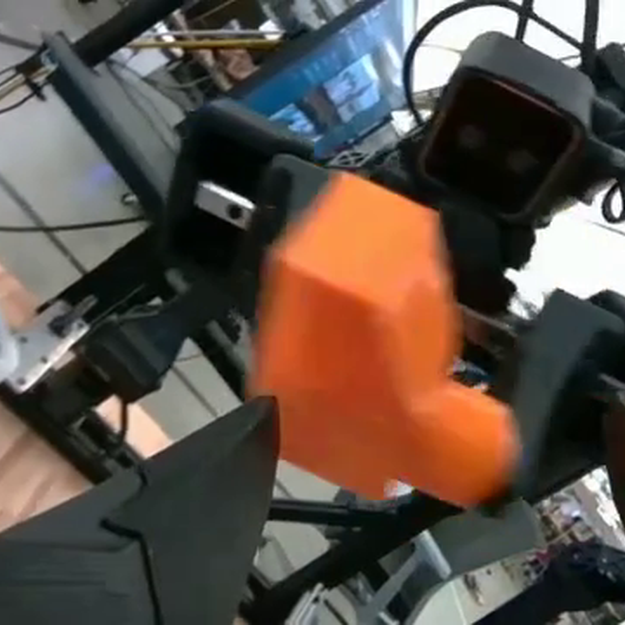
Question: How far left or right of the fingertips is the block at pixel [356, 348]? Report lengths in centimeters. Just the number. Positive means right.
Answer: -1.6

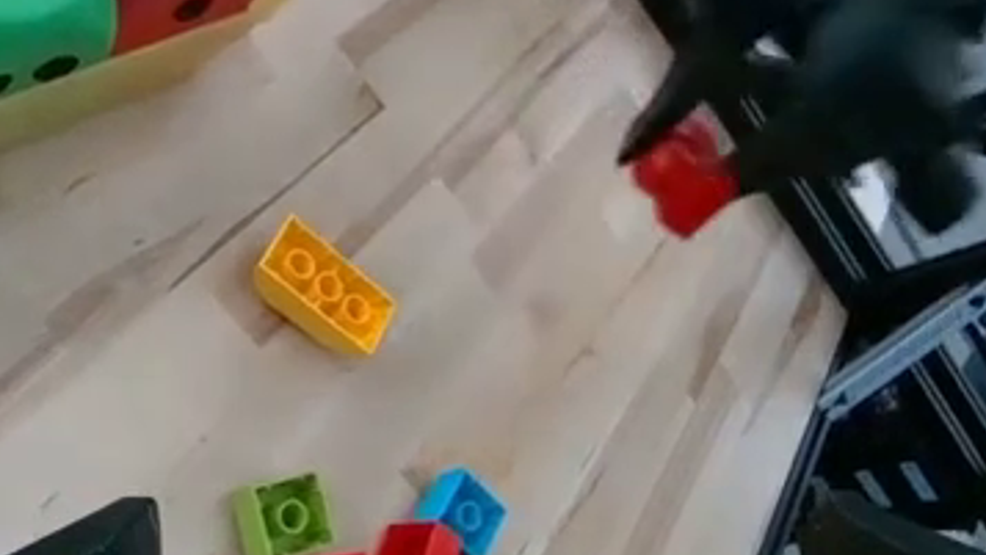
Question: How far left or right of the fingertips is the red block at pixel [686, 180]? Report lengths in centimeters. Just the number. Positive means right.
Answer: +11.6

